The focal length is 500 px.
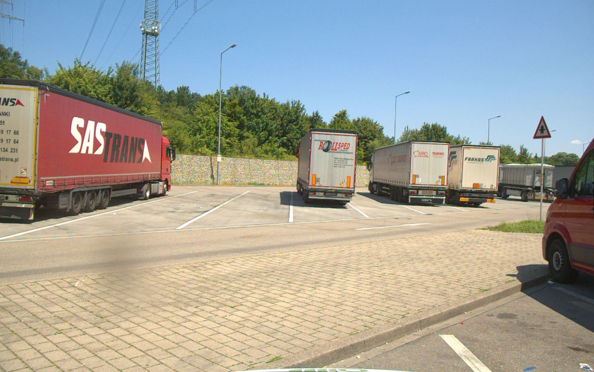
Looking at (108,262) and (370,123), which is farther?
(370,123)

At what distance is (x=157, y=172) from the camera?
90.0 feet

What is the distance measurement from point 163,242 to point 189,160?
35627mm

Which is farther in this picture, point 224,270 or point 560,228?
point 560,228

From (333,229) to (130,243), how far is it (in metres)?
6.58

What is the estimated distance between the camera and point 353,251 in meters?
9.94

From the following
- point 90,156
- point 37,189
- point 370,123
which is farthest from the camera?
point 370,123

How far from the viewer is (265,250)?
35.2ft

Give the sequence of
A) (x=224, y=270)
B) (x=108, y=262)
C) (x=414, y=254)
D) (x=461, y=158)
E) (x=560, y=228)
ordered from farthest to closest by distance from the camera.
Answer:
1. (x=461, y=158)
2. (x=414, y=254)
3. (x=108, y=262)
4. (x=560, y=228)
5. (x=224, y=270)

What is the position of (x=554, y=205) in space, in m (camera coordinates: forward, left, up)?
(8.43, -4.26, -0.35)

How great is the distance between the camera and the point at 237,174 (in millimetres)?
50406

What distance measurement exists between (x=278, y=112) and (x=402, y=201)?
89.9ft

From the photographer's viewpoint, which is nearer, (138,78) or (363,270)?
(363,270)

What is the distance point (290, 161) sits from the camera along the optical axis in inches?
2210

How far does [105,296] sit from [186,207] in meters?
17.0

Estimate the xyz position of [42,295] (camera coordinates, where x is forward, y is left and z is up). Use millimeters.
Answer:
(5758, 2989, -1231)

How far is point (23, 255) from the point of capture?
9632 millimetres

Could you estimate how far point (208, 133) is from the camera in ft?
167

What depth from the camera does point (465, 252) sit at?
33.7 feet

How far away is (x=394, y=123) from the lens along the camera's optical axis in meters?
69.2

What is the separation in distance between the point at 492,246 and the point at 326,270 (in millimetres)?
5255

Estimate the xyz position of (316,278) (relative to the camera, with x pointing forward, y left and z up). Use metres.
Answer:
(7.36, -0.22, -1.34)

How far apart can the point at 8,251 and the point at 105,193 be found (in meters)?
10.3
